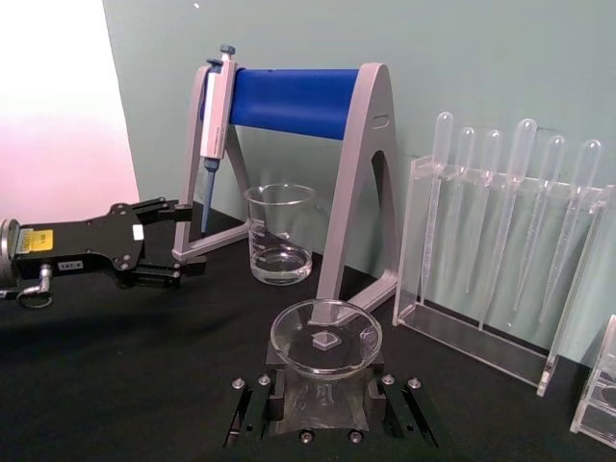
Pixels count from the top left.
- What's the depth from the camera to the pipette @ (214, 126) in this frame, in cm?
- The camera is 46.7 cm from the pipette @ (214, 126).
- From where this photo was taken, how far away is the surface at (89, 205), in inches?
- Approximately 38.6 in.
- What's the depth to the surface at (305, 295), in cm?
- The depth is 48.1 cm.
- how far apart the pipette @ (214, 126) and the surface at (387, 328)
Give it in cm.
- Roughly 31.6 cm.
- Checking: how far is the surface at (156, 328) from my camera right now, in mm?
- Estimated at 416 mm.
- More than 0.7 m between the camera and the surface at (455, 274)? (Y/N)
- N
